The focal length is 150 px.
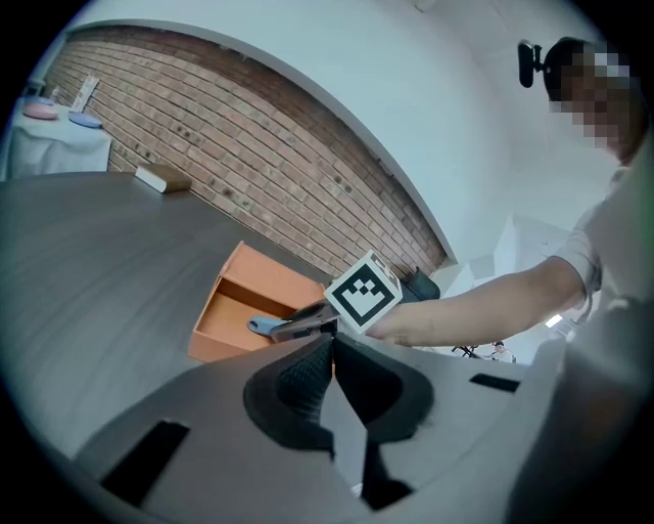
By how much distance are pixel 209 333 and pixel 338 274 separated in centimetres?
77.7

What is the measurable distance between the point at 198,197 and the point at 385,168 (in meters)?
0.939

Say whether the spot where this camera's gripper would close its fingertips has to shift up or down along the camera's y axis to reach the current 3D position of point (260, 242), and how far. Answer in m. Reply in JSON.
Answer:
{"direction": "up", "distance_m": 0.127}

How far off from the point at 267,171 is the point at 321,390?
760 millimetres

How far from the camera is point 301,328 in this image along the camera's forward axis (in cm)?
19.1

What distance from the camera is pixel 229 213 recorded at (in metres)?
0.623

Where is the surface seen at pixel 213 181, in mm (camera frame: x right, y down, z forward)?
(-515, -346, 550)

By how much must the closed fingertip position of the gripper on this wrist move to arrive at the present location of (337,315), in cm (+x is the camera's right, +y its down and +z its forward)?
(0.3, 1.5, 6.8)

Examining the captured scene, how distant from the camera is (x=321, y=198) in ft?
2.375

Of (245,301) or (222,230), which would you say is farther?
(222,230)

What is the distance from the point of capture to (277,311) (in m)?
0.287

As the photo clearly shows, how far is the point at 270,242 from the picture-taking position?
0.718 metres

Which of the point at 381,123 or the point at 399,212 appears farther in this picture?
the point at 399,212

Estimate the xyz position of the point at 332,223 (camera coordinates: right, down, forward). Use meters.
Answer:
(0.020, -0.185, 0.789)

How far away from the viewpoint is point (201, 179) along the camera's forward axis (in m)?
0.528

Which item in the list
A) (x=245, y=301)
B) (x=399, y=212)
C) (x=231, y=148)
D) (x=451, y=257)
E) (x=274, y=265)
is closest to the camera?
(x=245, y=301)

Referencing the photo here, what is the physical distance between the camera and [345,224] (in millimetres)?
813

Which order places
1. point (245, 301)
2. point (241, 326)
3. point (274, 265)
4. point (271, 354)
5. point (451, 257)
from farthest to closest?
point (451, 257)
point (274, 265)
point (245, 301)
point (241, 326)
point (271, 354)

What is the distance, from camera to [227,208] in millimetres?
612

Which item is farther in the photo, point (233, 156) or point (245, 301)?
point (233, 156)

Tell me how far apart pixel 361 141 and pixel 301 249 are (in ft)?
2.081

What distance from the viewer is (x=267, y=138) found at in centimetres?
55.2

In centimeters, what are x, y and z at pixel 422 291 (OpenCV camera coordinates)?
(65.4, 22.3, 96.8)

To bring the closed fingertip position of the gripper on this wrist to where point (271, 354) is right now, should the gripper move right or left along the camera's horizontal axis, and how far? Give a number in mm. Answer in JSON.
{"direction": "left", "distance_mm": 39}

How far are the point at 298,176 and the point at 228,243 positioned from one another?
0.437 m

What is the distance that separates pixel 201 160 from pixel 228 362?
83.3cm

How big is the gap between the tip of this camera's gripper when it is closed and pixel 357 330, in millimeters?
60
